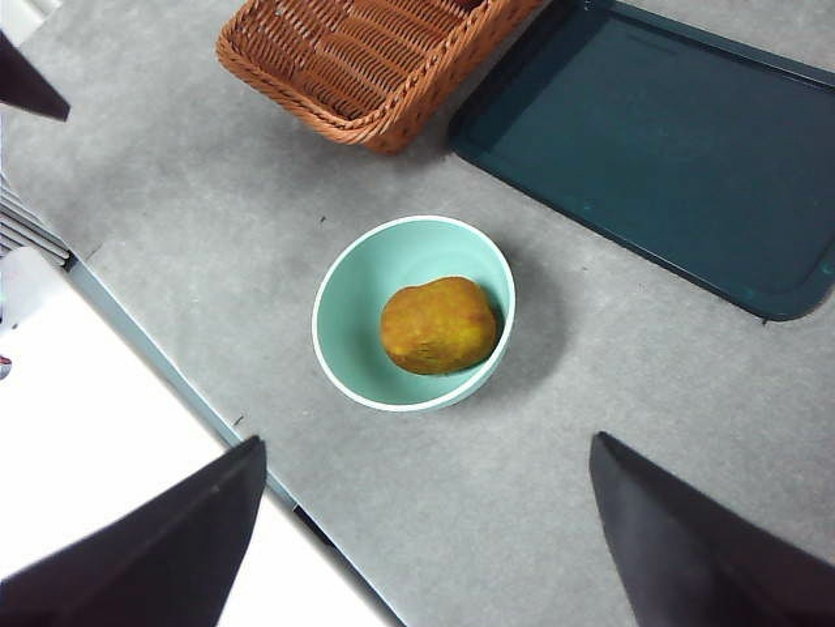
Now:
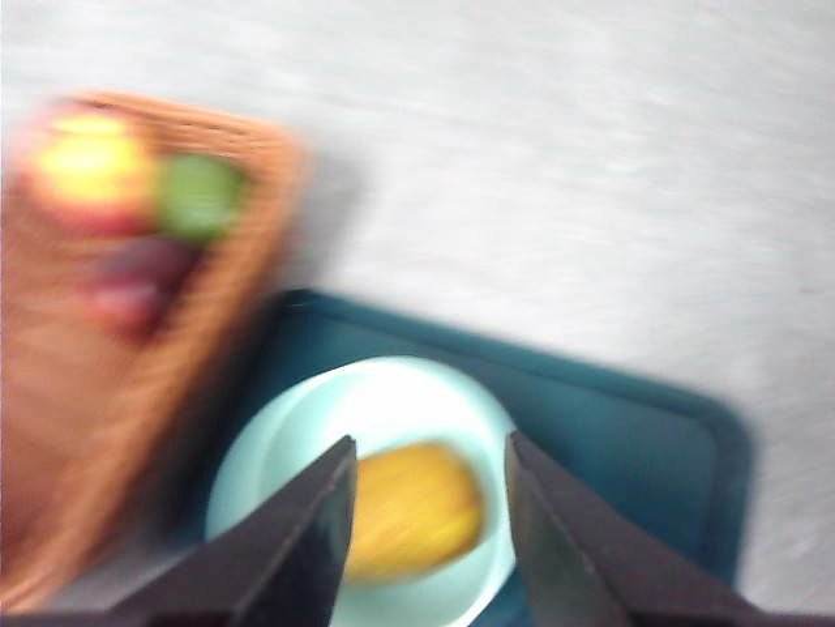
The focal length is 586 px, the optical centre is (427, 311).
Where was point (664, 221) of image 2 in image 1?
out of view
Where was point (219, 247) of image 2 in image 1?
out of view
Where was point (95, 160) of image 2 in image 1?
out of view
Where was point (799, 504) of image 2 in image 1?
out of view
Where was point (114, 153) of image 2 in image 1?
out of view
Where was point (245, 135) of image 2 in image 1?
out of view
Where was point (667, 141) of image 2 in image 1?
out of view
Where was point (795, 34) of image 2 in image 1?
out of view
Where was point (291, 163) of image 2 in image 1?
out of view
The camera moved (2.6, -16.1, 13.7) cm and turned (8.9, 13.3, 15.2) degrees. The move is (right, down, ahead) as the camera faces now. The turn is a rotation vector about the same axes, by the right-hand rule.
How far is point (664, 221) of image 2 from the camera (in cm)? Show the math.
Same point in image 1: out of view, so can't triangulate
Depth ≈ 33.2 cm
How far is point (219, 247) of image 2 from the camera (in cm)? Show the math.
Same point in image 1: out of view, so can't triangulate
Depth ≈ 32.0 cm
